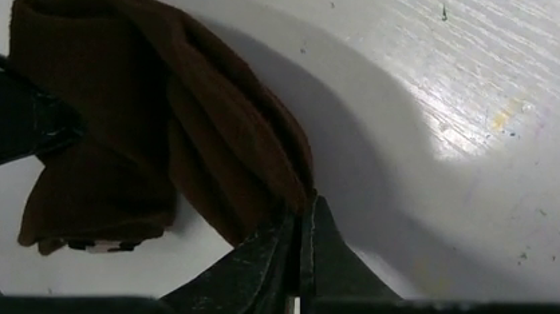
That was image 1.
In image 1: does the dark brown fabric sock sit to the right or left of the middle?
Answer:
Left
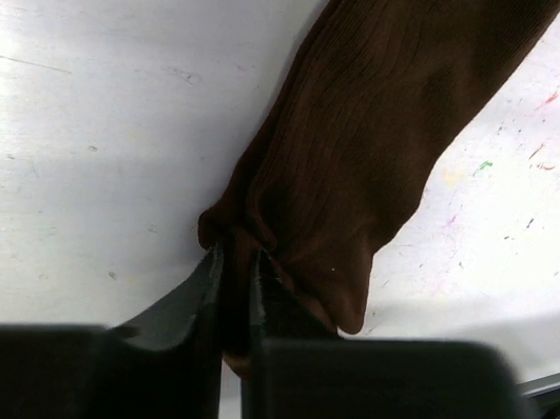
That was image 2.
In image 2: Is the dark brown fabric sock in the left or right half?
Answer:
Right
